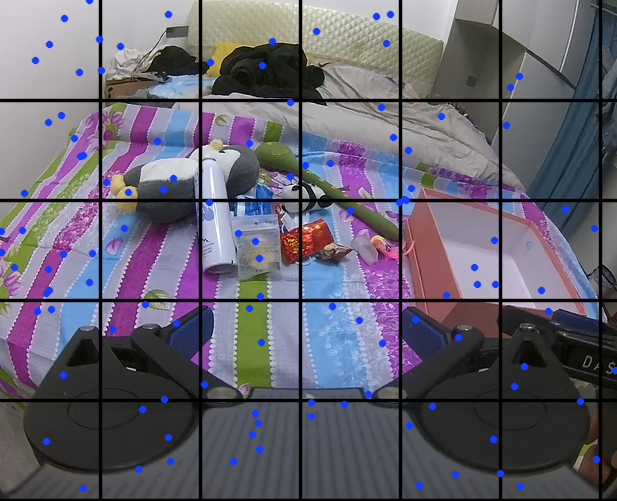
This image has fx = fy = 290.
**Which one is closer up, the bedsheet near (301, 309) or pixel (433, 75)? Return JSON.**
{"estimate": "bedsheet near (301, 309)"}

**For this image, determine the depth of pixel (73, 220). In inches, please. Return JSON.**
{"estimate_in": 18.9}

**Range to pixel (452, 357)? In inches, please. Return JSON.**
{"estimate_in": 2.8}

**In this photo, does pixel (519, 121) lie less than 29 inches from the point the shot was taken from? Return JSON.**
{"estimate": false}

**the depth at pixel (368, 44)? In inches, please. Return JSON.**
{"estimate_in": 63.7}

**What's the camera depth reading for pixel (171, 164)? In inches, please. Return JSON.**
{"estimate_in": 19.8}

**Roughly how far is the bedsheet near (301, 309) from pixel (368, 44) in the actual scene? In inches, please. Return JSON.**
{"estimate_in": 76.2}

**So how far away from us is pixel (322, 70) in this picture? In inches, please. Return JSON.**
{"estimate_in": 44.7}

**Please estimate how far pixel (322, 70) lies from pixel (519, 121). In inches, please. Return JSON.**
{"estimate_in": 62.4}

